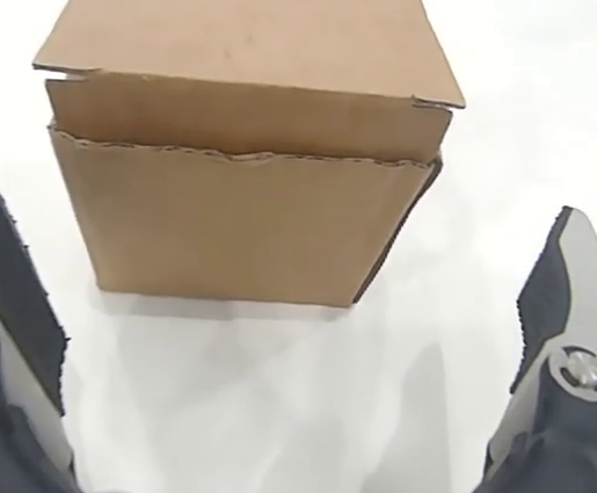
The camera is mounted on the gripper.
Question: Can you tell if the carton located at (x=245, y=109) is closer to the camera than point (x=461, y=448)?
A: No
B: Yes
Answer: B

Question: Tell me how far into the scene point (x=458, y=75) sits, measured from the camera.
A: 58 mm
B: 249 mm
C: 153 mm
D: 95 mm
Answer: B

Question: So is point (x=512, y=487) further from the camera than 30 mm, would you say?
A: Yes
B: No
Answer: A

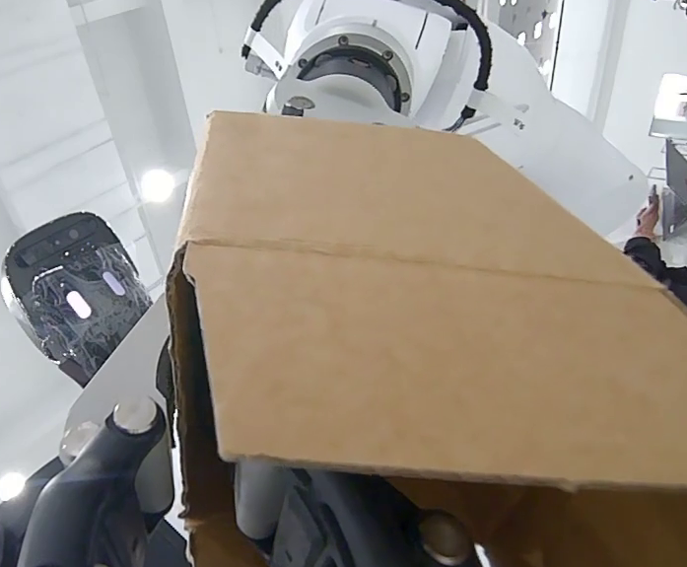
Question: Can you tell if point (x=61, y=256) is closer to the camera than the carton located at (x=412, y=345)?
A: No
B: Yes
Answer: A

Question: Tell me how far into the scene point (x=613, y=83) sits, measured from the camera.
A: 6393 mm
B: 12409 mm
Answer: A

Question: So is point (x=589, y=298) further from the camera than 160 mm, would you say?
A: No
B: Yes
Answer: A

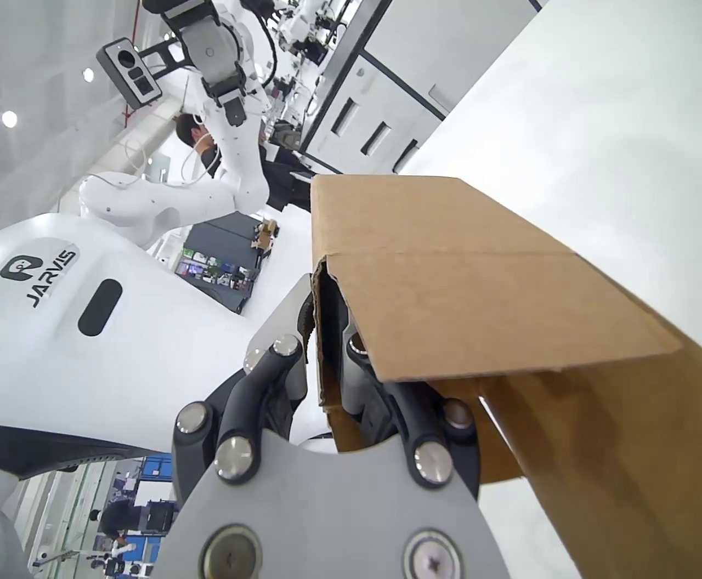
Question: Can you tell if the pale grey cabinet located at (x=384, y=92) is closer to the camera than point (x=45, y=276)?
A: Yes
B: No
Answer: B

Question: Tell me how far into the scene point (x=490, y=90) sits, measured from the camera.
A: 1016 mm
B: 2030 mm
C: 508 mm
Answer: C

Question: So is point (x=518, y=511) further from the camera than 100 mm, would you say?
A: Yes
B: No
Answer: A

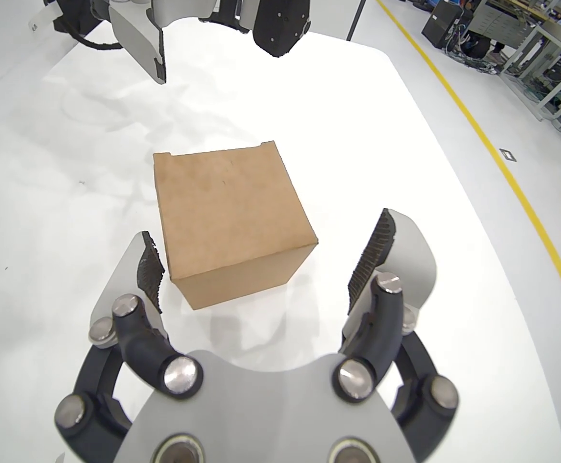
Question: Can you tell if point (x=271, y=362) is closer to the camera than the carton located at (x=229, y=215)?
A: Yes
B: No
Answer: B

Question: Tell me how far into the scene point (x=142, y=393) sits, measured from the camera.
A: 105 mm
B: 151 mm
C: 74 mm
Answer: B

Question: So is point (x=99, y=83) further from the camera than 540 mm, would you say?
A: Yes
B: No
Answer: B

